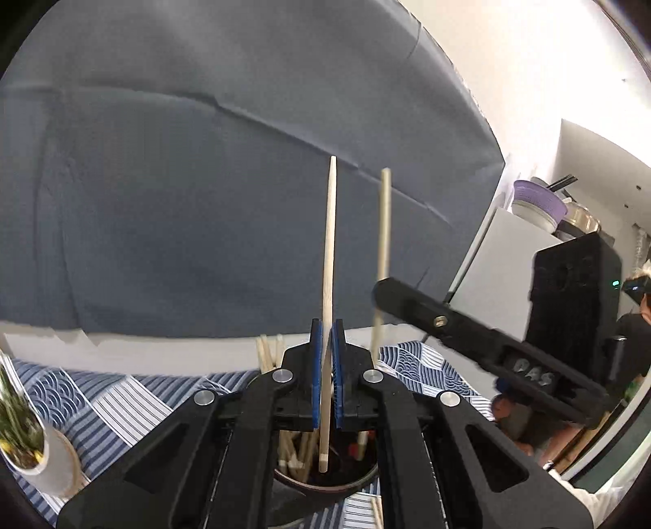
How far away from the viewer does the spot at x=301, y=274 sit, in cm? 37.6 centimeters
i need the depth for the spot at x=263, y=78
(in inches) 8.1 inches
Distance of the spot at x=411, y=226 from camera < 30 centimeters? no
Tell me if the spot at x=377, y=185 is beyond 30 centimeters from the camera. yes
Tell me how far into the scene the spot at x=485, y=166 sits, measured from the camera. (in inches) 21.4 inches
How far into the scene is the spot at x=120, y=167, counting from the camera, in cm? 17.2 centimeters
